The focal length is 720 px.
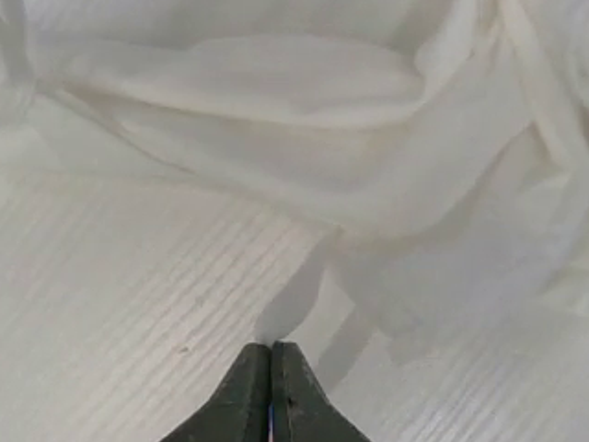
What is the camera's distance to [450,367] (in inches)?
9.46

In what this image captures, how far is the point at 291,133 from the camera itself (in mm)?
221

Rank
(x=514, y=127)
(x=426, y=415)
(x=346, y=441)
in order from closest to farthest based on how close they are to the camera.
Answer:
(x=346, y=441)
(x=514, y=127)
(x=426, y=415)

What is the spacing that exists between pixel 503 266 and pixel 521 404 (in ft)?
0.16

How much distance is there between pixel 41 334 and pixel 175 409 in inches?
2.11

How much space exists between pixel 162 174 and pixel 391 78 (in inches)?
3.24

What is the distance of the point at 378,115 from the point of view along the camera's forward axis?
8.35 inches

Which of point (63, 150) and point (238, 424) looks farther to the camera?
point (63, 150)

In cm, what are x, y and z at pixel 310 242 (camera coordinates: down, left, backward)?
(0.7, -0.5, -24.5)

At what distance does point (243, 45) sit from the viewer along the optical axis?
0.23 meters

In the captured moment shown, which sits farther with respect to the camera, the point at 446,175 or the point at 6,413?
the point at 6,413

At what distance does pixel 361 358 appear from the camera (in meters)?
0.24

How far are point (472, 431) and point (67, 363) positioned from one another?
0.14 m

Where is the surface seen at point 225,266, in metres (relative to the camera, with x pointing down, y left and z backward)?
(0.016, 0.024, -0.246)

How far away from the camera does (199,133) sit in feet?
0.74

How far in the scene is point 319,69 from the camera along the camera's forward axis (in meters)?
0.22

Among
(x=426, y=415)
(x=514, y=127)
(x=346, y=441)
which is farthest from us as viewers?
(x=426, y=415)

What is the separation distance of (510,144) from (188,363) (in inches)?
4.98

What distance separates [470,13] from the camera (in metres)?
0.21

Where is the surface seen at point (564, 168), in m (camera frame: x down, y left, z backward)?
(-0.016, -0.081, -0.218)

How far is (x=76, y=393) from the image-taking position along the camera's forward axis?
24.5 cm

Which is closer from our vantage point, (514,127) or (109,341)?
(514,127)

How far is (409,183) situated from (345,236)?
0.092 feet
